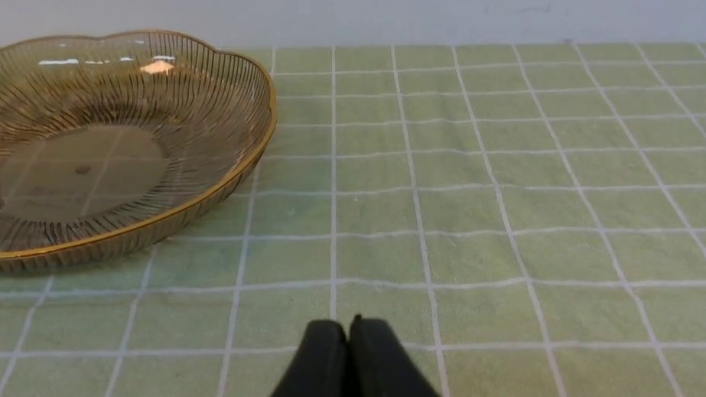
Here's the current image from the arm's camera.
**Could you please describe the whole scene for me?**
A green tiled surface with pale grout lines fills most of the view, with a light-coloured strip behind it. A ribbed, see-through brown bowl is at the left, partly cut off by the edge of the picture, and it looks empty. Dark gripper fingertips poke in at the bottom, and the rest of the tiles are clear.

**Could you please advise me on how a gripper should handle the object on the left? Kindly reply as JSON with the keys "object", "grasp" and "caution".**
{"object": "ribbed, translucent brown bowl", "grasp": "close the fingers gently over the rim, one inside and one outside, and keep the bowl level while lifting", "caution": "it may be breakable, so use light force and set it down softly"}

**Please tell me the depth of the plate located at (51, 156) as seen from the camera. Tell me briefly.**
Looking through the camera, the plate located at (51, 156) is about 43.7 centimeters away.

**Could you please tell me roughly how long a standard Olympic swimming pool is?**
50 metres

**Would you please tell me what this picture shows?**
A translucent brown bowl with ribbed sides and a golden rim sits on a green tiled surface, with the dark tips of a gripper at the bottom edge.

